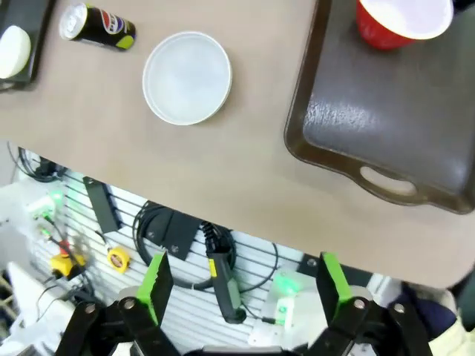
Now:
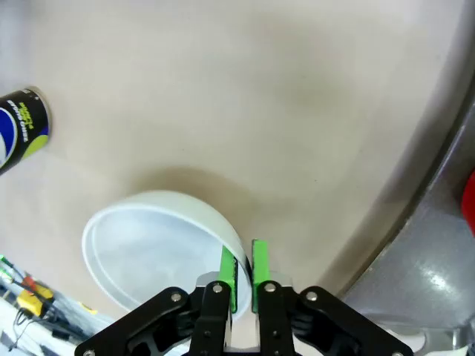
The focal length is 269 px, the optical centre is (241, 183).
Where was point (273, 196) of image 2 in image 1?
[247, 46]
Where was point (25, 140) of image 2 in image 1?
[124, 32]
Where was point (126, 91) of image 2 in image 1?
[178, 13]
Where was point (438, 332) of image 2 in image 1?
[429, 187]
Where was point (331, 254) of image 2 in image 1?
[288, 79]
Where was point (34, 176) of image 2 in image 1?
[115, 71]
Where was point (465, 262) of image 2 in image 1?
[402, 87]
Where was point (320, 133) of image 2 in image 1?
[263, 13]
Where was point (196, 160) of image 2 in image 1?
[209, 36]
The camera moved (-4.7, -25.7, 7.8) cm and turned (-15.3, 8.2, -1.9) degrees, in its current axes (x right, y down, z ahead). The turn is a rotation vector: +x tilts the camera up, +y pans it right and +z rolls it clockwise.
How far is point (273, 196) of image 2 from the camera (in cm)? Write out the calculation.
In image 1: (247, 46)
Lens distortion: too large to triangulate
Depth by eye: about 17.4 cm
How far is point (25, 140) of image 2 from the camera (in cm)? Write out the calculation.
In image 1: (124, 32)
Lens distortion: too large to triangulate
Depth by eye: about 13.7 cm
